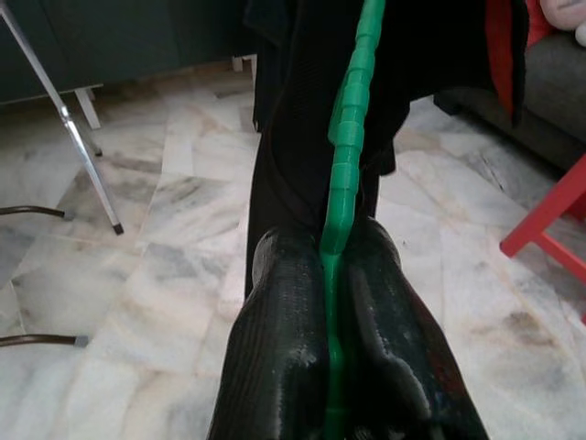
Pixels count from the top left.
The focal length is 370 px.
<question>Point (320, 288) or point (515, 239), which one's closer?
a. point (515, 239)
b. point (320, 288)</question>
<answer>b</answer>
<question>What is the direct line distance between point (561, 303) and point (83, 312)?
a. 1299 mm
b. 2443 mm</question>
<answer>a</answer>
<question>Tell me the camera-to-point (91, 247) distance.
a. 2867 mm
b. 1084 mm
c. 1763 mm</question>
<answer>b</answer>
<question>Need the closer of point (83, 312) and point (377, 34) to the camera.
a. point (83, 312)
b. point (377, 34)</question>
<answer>b</answer>
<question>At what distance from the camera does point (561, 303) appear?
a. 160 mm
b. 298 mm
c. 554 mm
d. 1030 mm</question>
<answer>d</answer>
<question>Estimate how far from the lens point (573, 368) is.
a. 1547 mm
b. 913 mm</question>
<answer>b</answer>
